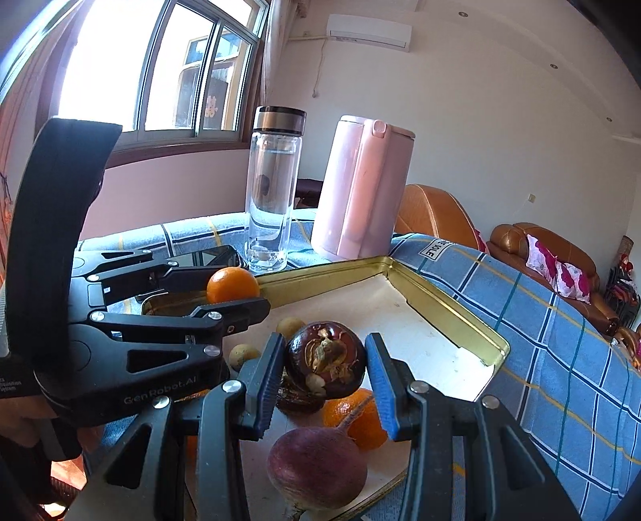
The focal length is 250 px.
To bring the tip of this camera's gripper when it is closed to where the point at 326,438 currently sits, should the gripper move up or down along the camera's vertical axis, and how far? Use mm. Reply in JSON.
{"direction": "down", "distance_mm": 41}

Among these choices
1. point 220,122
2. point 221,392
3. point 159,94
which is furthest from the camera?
point 220,122

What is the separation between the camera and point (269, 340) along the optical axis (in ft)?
0.355

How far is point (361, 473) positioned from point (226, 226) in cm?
37.7

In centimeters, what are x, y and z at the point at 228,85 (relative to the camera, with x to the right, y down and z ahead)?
(-80.0, -161.1, 149.9)

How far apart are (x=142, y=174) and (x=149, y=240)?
0.966m

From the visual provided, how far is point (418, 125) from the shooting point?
188.5 cm

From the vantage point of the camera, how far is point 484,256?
359 mm

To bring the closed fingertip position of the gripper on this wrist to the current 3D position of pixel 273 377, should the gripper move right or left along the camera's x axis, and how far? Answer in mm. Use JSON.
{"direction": "left", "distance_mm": 21}

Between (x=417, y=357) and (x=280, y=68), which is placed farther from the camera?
(x=280, y=68)

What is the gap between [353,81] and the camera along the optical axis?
1.780 metres

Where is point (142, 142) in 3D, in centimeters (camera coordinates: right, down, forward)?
(-92.8, -68.5, 86.2)

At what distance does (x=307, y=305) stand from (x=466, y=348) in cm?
18.3

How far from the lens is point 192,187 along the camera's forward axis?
4.323 feet

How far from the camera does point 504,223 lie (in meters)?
2.098

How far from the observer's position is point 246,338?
0.679 feet

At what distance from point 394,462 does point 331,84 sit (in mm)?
2589

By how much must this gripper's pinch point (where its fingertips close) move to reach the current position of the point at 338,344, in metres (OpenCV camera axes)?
(0.005, -0.006, -0.023)

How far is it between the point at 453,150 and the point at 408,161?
2.216 meters

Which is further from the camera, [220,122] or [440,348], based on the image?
[220,122]

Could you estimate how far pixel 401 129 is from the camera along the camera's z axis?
28.1 cm

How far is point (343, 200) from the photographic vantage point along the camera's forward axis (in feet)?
1.118

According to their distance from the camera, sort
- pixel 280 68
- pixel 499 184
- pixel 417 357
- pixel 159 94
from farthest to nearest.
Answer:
pixel 499 184, pixel 280 68, pixel 159 94, pixel 417 357

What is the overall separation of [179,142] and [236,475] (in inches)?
62.16

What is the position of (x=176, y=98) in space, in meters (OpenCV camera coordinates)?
(-0.908, -1.095, 1.013)

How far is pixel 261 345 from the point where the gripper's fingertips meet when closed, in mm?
95
